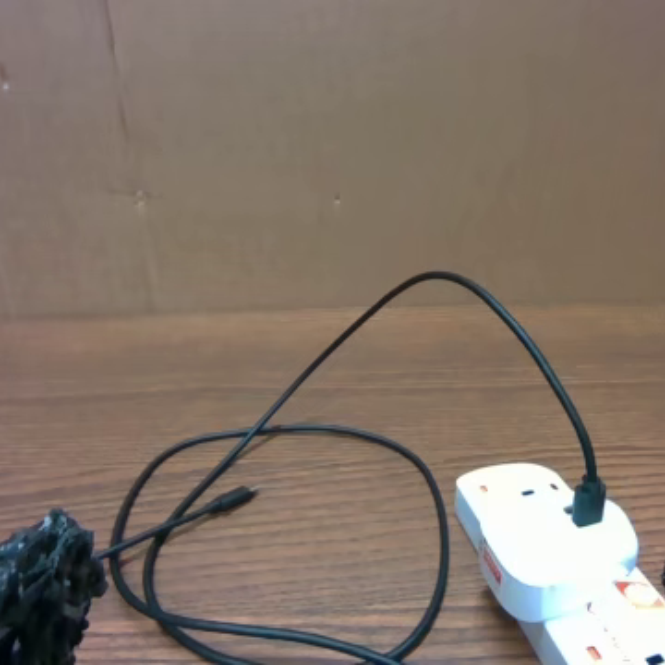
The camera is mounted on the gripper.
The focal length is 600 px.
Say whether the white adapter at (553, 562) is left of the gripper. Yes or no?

No

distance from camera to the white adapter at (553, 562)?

Roughly 26.2 centimeters

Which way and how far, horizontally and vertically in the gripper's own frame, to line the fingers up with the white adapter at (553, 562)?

6.9 centimeters right, 13.1 centimeters down

